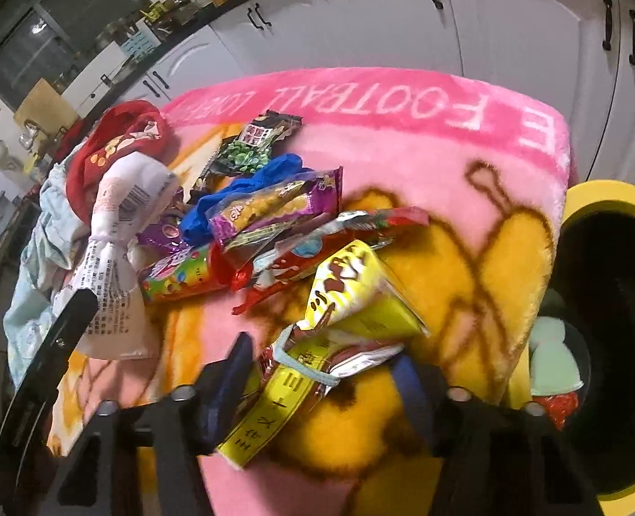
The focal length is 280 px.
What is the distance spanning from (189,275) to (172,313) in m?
0.051

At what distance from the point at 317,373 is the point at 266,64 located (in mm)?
1415

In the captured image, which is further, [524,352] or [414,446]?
[524,352]

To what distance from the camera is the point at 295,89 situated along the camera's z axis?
0.892 feet

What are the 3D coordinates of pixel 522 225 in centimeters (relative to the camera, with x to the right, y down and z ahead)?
(10.3, -1.7, 11.1)

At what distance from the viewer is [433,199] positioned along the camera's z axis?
0.454 ft

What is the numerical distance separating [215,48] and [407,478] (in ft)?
5.419

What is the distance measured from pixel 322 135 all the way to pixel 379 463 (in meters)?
0.216

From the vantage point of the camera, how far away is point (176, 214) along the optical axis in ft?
0.663

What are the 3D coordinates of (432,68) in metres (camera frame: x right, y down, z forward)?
(0.314, -0.529, 0.585)

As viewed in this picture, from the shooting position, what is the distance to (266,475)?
0.337 ft

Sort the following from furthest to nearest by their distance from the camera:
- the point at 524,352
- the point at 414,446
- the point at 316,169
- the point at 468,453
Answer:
the point at 316,169 → the point at 524,352 → the point at 414,446 → the point at 468,453

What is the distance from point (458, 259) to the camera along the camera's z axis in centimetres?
11.8

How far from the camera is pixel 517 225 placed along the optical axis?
11.2 cm

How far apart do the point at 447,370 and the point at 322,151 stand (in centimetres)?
16.4

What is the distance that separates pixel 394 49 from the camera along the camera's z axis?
61.3cm

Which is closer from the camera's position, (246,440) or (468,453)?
(468,453)

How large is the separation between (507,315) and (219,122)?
359mm

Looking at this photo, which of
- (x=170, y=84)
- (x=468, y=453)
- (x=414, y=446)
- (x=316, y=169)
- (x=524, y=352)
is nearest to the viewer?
(x=468, y=453)

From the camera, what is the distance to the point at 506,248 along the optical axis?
0.110 m

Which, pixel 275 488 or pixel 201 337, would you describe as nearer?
pixel 275 488

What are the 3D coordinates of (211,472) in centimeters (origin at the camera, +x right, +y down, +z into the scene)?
(-6.0, 11.9, 11.2)

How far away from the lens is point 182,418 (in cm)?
6.2
